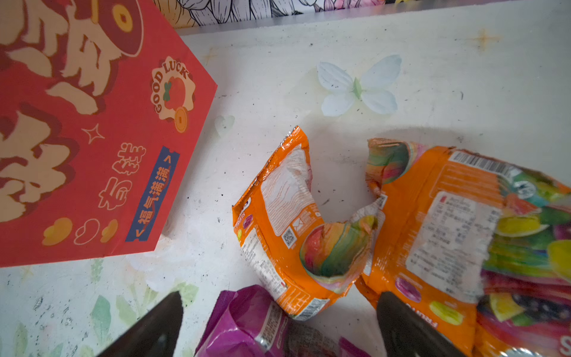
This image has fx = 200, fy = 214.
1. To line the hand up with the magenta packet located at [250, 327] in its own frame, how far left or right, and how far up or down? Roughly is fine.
Left 20 millimeters and down 66 millimeters
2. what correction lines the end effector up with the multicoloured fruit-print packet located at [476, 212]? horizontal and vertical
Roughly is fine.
Right 124 millimeters and up 20 millimeters
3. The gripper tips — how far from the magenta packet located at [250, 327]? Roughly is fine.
About 74 millimeters
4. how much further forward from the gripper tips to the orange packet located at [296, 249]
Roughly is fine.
About 50 millimeters
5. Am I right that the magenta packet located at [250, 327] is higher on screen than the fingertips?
No
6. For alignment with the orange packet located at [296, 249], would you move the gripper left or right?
Right
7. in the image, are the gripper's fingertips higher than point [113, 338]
Yes
